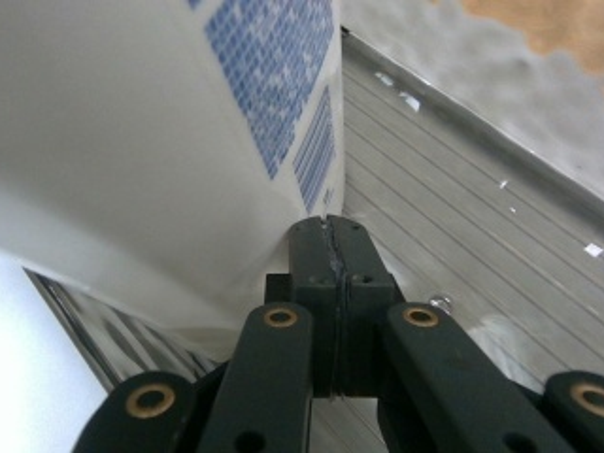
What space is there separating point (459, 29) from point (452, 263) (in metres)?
0.086

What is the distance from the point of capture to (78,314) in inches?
6.38

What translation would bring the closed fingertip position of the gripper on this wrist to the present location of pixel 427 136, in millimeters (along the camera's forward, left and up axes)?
(62, -48, 44)

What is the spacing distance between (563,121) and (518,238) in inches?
1.73

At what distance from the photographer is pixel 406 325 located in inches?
2.71

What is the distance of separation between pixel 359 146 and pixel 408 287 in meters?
0.063

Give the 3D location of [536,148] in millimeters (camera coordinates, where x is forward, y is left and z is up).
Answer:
(163, -92, 31)

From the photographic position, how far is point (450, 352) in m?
0.063

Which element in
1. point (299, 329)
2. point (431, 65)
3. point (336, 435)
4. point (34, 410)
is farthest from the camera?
point (431, 65)

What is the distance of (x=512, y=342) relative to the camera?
0.464 feet

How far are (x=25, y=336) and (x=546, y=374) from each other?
0.193 metres

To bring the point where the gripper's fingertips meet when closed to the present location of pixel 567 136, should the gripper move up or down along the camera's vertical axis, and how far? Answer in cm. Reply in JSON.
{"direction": "up", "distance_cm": 3.9}

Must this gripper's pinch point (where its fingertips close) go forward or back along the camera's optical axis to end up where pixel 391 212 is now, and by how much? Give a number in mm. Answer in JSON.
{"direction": "forward", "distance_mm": 51}

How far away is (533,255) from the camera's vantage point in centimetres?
15.2

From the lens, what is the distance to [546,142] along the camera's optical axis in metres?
0.159

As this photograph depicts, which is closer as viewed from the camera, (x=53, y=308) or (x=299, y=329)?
(x=299, y=329)

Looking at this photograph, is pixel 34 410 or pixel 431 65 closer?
pixel 34 410

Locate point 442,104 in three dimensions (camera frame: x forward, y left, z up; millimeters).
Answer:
(179, -61, 53)

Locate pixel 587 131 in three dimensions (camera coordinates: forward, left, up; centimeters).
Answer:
(14.3, -9.8, 3.3)

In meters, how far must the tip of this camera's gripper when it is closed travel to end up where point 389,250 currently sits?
0.053

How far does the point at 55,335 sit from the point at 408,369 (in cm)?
15.2

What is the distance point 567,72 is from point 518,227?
5.5 centimetres

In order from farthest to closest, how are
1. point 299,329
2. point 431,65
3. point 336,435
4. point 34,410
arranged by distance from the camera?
point 431,65 > point 34,410 > point 336,435 > point 299,329

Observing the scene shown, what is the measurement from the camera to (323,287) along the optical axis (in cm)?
8.0

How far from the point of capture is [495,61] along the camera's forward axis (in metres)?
0.150

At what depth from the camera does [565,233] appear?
6.06 inches
